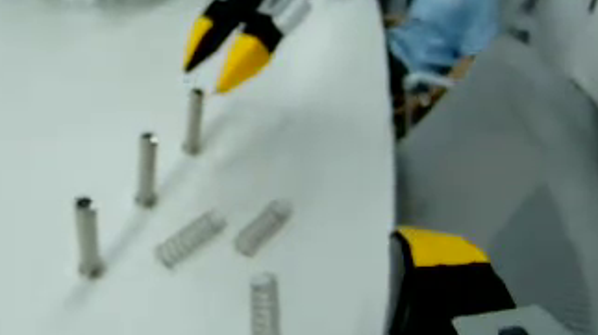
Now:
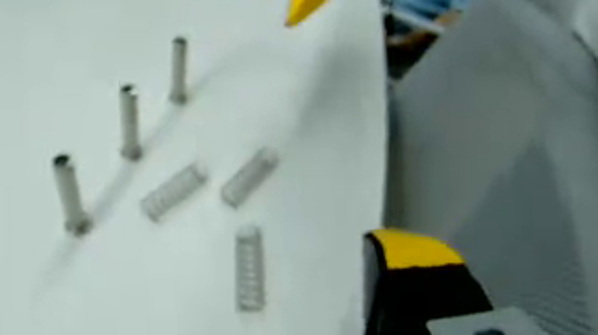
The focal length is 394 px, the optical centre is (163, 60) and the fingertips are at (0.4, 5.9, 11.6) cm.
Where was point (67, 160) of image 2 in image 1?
[89, 203]
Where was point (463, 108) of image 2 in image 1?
[469, 160]
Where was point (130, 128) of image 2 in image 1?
[147, 175]
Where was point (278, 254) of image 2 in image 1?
[291, 302]
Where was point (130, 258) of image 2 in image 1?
[145, 302]
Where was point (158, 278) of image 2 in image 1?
[173, 323]
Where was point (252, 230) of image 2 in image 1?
[266, 278]
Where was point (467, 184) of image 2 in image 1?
[473, 232]
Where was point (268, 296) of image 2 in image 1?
out of view
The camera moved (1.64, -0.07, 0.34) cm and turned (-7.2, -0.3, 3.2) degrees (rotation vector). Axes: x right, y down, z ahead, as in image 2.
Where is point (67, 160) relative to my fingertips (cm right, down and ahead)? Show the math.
Same point in image 1: (89, 203)
Lens distortion: small
Without the rotation = (89, 203) rotated by (7.2, 0.3, -3.2) degrees = (100, 153)
Disparity in x = 100 − 67 = 33 px
Pixels from centre = 100 − 163 = -63 px
Depth = (focal length × move right − pixels from centre × move ahead) / disparity = (394 × 1.64 − (-63) × 0.34) / 33 = (646.16 − (-21.42)) / 33 = 667.58 / 33 = 20.2 cm
Right of the camera ≈ -5.1 cm
Down from the camera ≈ 5.3 cm
Offset = (right, down, depth) − fingertips = (-5.1, 5.3, 20.2) − (0.4, 5.9, 11.6) = (-5.5, -0.6, 8.6) cm
Between the fingers? no
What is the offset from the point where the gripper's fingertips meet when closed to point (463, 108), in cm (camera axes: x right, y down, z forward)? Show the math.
Same point in image 1: (469, 160)
Lens distortion: too large to triangulate
Depth by eye ≈ 24.1 cm
Right of the camera ≈ 23.5 cm
Down from the camera ≈ 3.7 cm
Offset = (right, down, depth) − fingertips = (23.5, 3.7, 24.1) − (0.4, 5.9, 11.6) = (23.1, -2.2, 12.5) cm
Between the fingers? no
